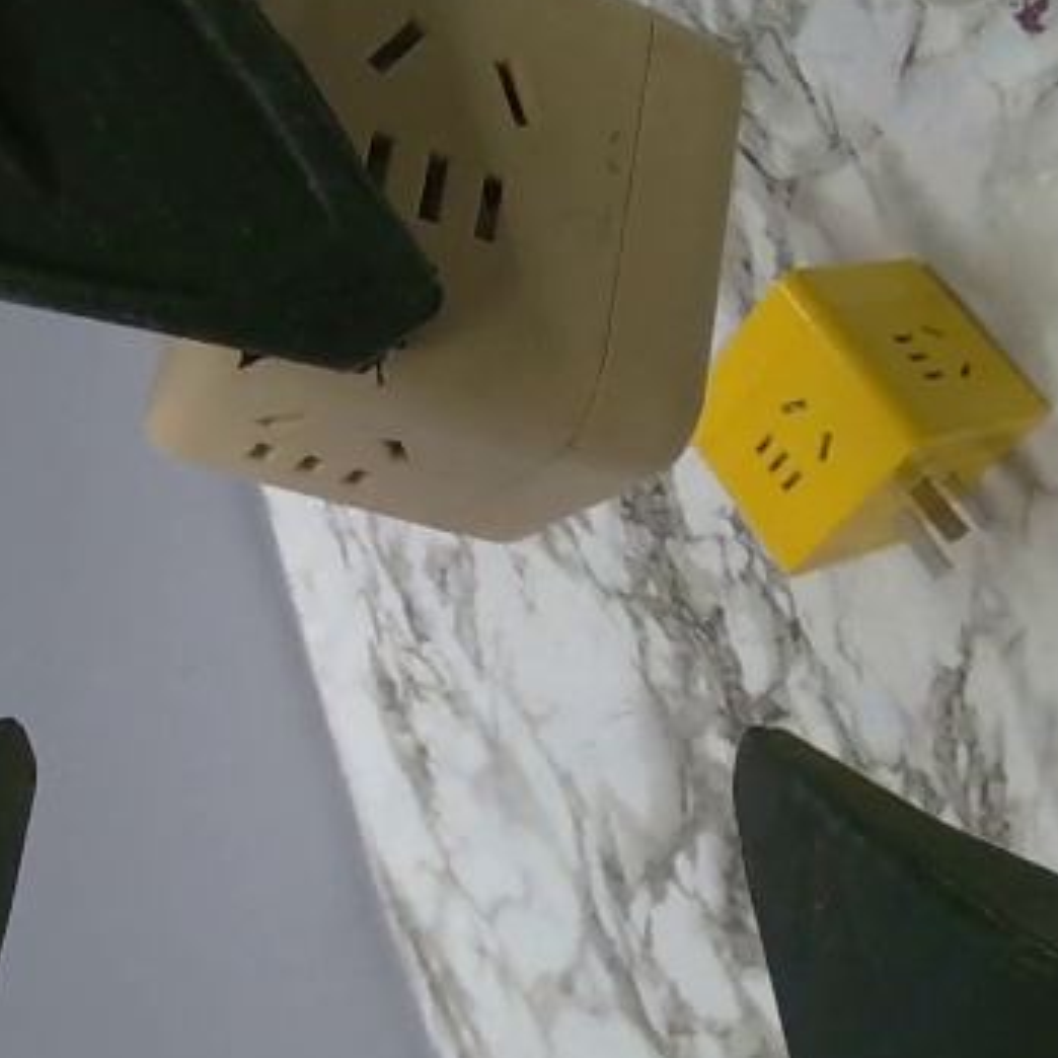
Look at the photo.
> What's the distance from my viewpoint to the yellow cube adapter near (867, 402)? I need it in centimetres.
29
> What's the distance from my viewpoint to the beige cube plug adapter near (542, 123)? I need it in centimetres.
13
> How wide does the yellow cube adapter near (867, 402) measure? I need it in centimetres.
8
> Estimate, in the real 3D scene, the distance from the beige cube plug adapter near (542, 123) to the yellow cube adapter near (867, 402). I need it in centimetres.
19
